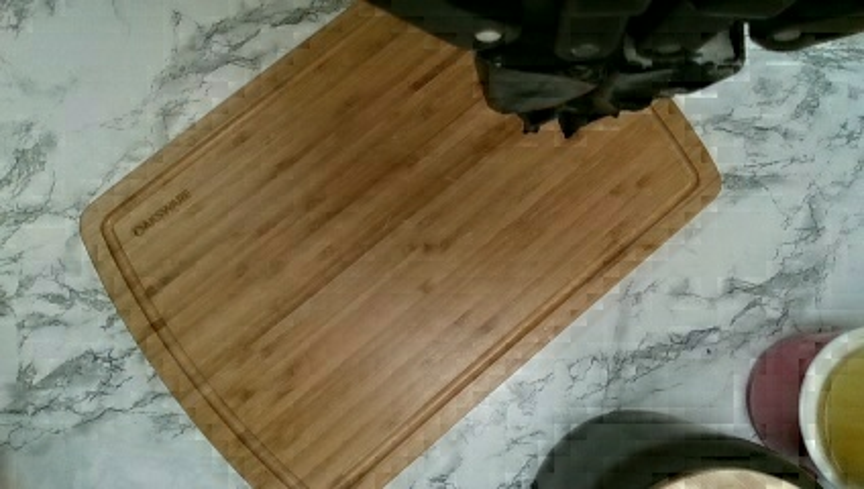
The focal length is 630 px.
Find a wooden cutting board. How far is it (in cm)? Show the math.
Location: (388, 253)
Edge pixels: (266, 71), (521, 363)
Apparent size = sqrt((521 - 266)^2 + (363 - 71)^2) = 388 px
Physical size ≈ 29.4 cm
Distance from the camera = focal length * physical size / apparent size = 630 * 29.4 / 388 = 47.7 cm
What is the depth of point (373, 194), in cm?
47.0
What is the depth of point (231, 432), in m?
0.444
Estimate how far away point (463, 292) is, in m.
0.459
